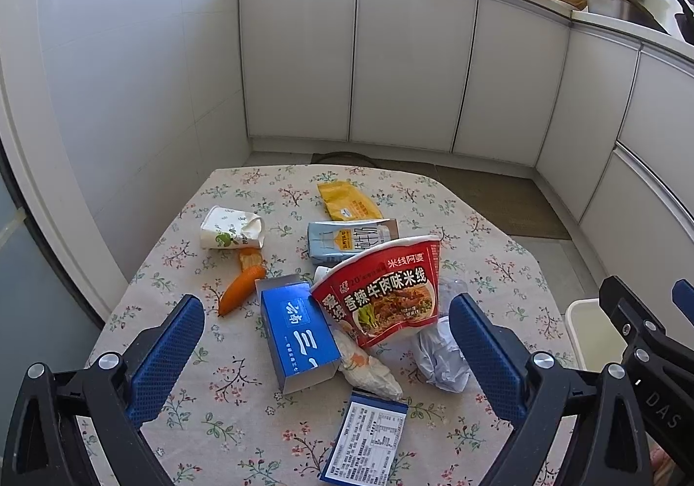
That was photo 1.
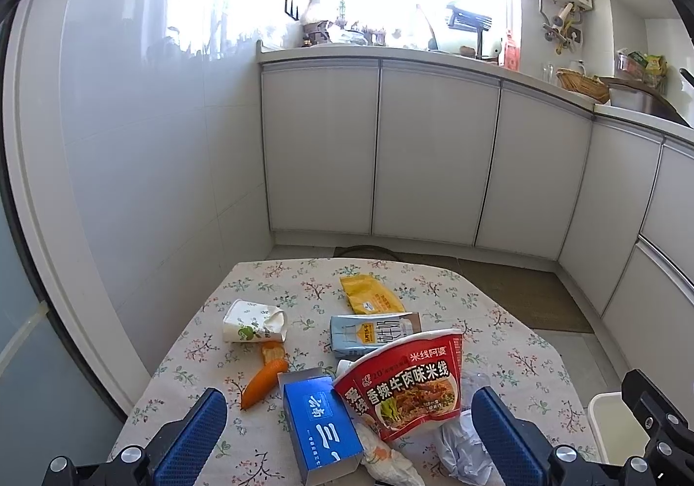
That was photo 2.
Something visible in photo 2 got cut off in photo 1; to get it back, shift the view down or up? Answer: Up.
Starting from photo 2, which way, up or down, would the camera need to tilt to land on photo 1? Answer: Down.
